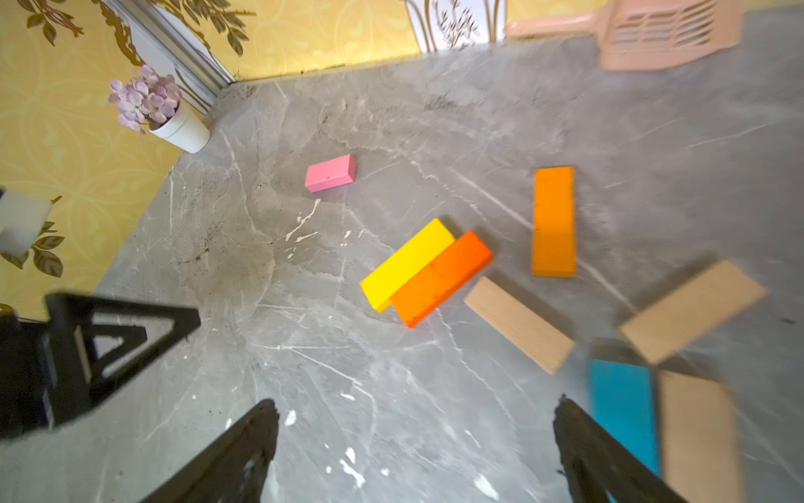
TCP lateral offset to the yellow block near column 434, row 238 ... right 19 mm
TCP to the yellow block near column 434, row 238 along tool axis ... 165 mm
TCP lateral offset to the orange bar near column 467, row 255 ... right 46 mm
TCP advance needed to reach the orange bar near column 467, row 255 ... 145 mm
